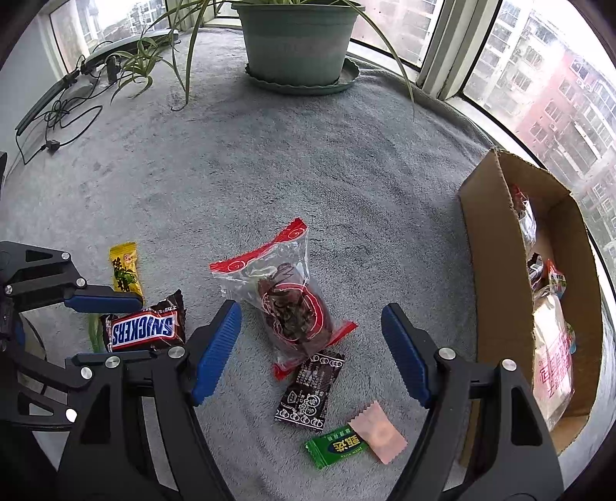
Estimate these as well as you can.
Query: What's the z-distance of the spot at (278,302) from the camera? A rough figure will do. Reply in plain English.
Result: 103 millimeters or so.
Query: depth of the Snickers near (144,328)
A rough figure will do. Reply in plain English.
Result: It's roughly 111 millimeters from the lens.
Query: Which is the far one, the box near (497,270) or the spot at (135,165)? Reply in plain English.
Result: Probably the spot at (135,165).
